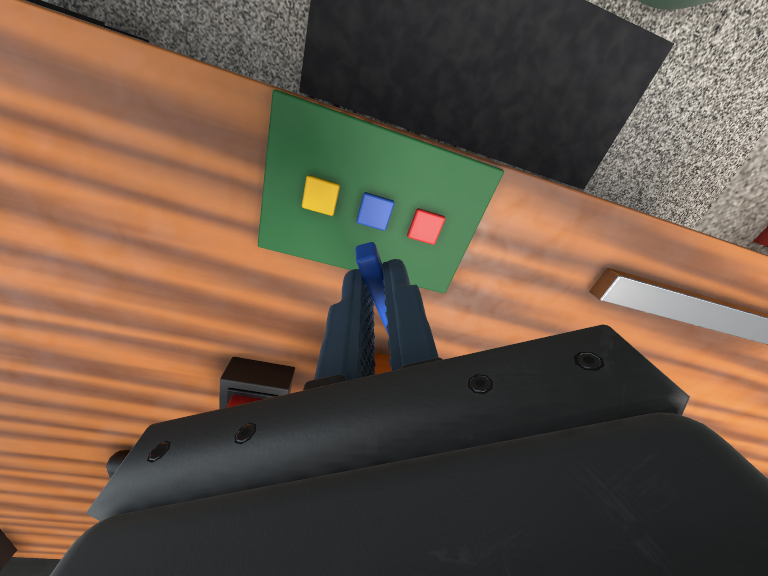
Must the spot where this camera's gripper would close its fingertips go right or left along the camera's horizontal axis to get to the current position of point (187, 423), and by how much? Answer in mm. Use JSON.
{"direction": "left", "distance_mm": 43}

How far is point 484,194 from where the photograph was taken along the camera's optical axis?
0.781 feet

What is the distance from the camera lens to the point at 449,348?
0.334 m

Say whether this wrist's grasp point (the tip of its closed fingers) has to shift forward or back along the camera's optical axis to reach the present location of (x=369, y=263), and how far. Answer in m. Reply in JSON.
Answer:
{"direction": "back", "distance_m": 0.022}

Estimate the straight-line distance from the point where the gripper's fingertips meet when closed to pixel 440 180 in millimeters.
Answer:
123

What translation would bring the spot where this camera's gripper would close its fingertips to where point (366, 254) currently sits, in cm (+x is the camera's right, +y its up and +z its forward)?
(-0.5, 1.1, -2.2)

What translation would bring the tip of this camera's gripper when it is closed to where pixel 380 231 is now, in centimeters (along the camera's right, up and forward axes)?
(0.0, 4.5, 9.8)

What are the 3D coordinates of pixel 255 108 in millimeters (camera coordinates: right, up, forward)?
(-92, 128, 208)

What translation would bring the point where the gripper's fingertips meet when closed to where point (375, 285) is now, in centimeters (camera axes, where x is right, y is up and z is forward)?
(-0.1, -0.3, -1.0)

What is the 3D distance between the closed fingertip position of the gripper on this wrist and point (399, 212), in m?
0.109

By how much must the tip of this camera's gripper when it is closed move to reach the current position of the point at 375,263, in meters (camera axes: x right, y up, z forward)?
(-0.001, 0.007, -0.021)

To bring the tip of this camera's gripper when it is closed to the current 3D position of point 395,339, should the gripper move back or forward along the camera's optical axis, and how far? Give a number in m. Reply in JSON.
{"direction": "back", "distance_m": 0.058}

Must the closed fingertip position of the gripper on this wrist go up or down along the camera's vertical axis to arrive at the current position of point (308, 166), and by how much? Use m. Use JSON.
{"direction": "up", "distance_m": 0.089}

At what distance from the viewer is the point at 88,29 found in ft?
0.599

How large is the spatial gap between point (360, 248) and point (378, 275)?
0.60 inches

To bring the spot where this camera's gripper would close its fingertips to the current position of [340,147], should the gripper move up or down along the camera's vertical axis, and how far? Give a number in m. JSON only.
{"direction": "up", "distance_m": 0.101}

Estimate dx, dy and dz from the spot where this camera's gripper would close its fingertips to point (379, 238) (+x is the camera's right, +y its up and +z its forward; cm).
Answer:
(-0.1, 3.9, 10.1)

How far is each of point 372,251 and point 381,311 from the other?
0.133ft

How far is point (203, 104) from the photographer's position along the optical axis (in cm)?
20.5
